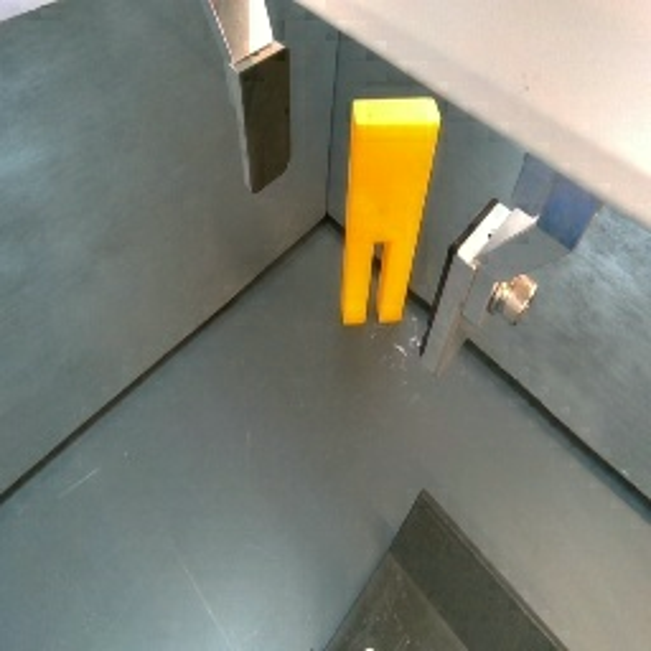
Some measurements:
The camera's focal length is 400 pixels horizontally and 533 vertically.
### Locate the grey floor and estimate the distance from the camera (cm).
(230, 486), 28.9 cm

### Looking at this photo, what's the depth of the point at (273, 273)? Reply in plain English.
38.6 cm.

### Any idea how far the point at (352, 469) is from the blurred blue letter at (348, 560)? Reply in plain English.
I can't find the blurred blue letter in this picture.

### Tell me how far into the scene the point at (242, 578) sits, measured from the camera. Reply in plain English.
About 26.1 cm.

